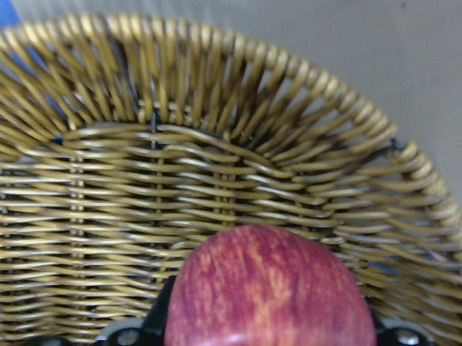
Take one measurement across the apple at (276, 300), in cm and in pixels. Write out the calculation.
Actual span ≈ 5.3 cm
Endpoints: (170, 300), (364, 300)
Span in pixels = 364 - 170 = 194 px
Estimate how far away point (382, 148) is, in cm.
13.5
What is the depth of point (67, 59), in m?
0.133
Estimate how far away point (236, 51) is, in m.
0.123
